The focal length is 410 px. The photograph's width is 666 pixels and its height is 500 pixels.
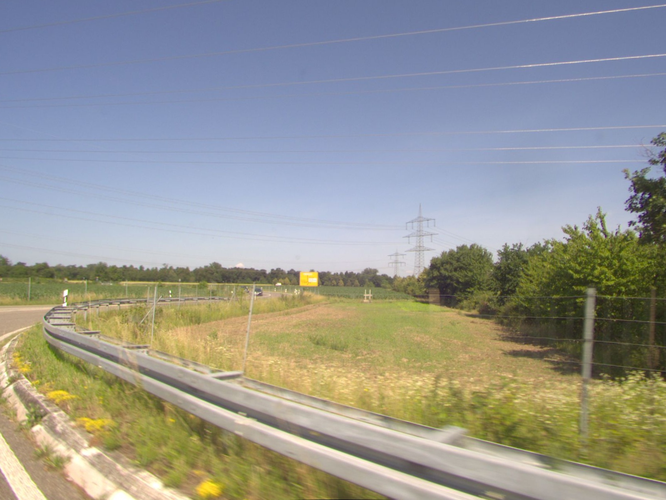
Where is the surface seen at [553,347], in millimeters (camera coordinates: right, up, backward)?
(10264, -4342, -18769)

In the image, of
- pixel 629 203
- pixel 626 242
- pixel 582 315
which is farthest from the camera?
pixel 582 315

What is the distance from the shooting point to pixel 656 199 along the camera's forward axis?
11090 millimetres

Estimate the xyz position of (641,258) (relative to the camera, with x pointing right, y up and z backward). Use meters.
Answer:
(12.72, -0.35, -16.64)

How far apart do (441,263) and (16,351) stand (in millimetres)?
59660

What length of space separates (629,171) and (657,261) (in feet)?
17.7

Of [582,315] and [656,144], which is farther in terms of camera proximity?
[582,315]

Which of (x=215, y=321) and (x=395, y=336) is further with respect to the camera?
(x=215, y=321)

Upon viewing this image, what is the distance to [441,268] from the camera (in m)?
61.6

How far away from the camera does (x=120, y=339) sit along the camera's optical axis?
40.7 ft

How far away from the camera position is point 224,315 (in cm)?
3018

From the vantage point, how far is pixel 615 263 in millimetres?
16855

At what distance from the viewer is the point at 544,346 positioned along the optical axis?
18.8 meters

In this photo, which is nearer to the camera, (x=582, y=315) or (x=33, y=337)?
(x=33, y=337)

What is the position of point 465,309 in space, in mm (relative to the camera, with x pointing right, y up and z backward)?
(17586, -7551, -53658)

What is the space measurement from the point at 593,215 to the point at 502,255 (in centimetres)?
2238

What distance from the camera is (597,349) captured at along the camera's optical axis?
15.9 m

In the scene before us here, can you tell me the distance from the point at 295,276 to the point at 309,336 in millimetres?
61889

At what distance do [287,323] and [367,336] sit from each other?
861 cm

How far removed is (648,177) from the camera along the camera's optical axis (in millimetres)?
11546

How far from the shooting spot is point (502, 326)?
30.4m

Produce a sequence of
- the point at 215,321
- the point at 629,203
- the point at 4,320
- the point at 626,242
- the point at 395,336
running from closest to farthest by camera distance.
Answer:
the point at 629,203, the point at 4,320, the point at 626,242, the point at 395,336, the point at 215,321

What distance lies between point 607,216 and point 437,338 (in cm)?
930
